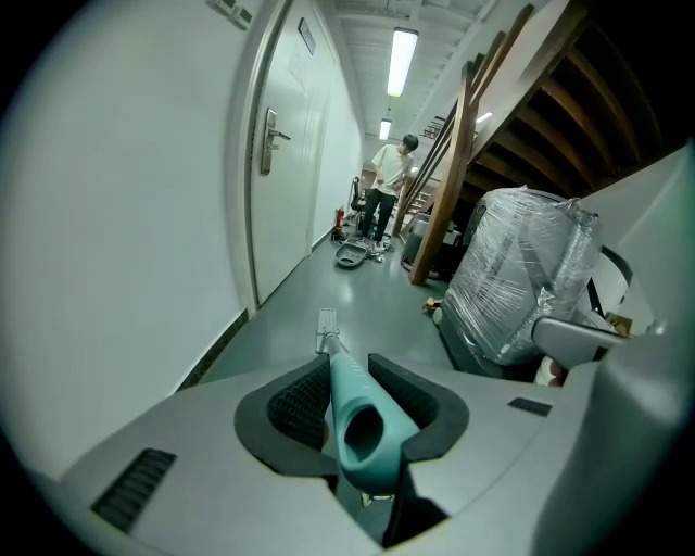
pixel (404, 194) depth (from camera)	318.1 cm
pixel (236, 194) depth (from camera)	60.1 cm
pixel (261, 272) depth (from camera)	99.9 cm
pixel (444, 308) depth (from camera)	111.4 cm
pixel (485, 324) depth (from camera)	72.2 cm
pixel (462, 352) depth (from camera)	85.3 cm
